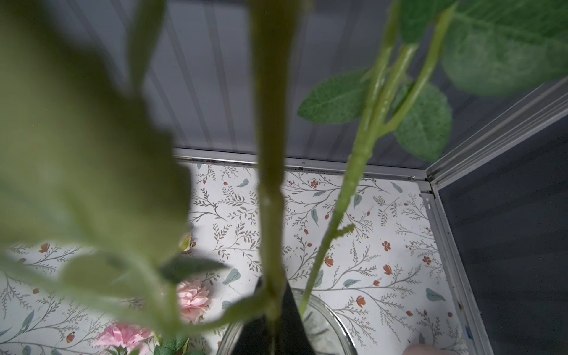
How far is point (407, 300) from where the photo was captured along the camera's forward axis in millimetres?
340

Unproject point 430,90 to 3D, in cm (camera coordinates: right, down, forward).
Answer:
(5.8, -2.9, 7.4)

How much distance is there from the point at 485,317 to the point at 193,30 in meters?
0.633

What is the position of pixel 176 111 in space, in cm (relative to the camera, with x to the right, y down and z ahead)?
(-17.9, -10.6, 36.0)

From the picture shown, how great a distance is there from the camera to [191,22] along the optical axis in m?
0.236

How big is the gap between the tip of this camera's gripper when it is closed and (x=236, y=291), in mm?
280

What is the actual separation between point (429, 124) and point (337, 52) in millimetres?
216

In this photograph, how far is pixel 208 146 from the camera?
44.3 cm

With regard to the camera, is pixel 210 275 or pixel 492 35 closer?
pixel 492 35

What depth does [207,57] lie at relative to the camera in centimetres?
27.2

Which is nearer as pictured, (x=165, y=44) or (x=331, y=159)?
(x=165, y=44)

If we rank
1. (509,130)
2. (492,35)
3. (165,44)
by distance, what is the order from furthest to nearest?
(509,130)
(165,44)
(492,35)

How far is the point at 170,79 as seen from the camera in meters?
0.305

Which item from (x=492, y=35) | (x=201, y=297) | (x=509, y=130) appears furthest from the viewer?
(x=509, y=130)

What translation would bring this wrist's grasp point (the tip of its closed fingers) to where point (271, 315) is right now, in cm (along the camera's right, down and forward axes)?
(-0.2, -0.5, -2.6)

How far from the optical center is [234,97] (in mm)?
323

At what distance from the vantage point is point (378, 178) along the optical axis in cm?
45.1

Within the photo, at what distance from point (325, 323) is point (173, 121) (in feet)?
1.260

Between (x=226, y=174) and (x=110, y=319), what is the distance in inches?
11.13

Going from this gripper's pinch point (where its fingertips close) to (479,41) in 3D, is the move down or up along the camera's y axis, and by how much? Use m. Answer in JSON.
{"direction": "up", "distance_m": 0.090}

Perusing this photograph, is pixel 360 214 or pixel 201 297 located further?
pixel 360 214

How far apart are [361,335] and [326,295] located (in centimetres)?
7.2

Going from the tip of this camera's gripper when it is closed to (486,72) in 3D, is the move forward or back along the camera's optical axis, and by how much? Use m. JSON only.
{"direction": "back", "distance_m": 0.028}

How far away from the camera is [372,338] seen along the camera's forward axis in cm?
31.3

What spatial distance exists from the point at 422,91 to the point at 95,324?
46.8cm

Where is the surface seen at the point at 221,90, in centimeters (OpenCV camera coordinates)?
(-8.5, -12.3, 31.3)

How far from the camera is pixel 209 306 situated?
0.320 meters
